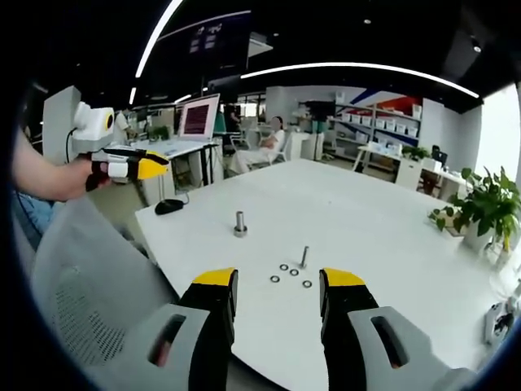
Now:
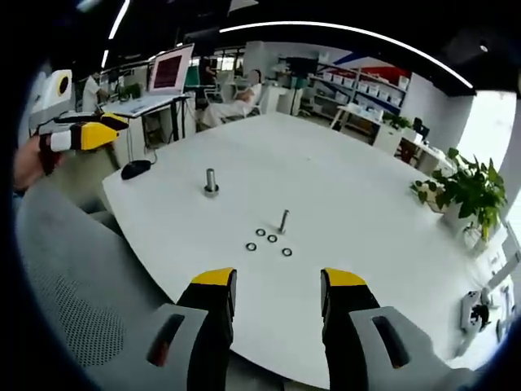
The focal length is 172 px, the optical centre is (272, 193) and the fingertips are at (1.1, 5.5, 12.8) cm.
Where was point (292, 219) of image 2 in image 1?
[313, 255]
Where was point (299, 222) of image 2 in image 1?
[319, 258]
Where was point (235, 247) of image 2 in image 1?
[261, 279]
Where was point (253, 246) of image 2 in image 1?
[276, 278]
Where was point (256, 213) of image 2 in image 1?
[281, 250]
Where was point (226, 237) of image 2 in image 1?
[253, 270]
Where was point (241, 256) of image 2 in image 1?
[265, 287]
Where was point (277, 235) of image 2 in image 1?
[298, 269]
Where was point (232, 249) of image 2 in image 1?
[258, 281]
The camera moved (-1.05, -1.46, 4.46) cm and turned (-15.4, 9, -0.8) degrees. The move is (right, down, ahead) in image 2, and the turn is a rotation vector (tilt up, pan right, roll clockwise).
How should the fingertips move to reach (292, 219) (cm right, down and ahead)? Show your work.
Same point in image 1: (313, 255)
Lens distortion: too large to triangulate
Estimated depth ≈ 36.4 cm
Right of the camera = (x − centre x) × depth / focal length = (292 − 272) × 36.4 / 172 = 4.2 cm
Down from the camera = (y − centre y) × depth / focal length = (219 − 193) × 36.4 / 172 = 5.5 cm
From the fingertips = (right, down, depth) − fingertips = (4.2, 5.5, 36.4) − (1.1, 5.5, 12.8) = (3.1, 0.0, 23.6) cm
Between the fingers? no
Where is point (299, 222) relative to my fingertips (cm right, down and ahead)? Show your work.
Same point in image 1: (319, 258)
Lens distortion: too large to triangulate
Estimated depth ≈ 35.9 cm
Right of the camera ≈ 5.8 cm
Down from the camera ≈ 6.2 cm
From the fingertips = (right, down, depth) − fingertips = (5.8, 6.2, 35.9) − (1.1, 5.5, 12.8) = (4.7, 0.7, 23.1) cm
Between the fingers? no
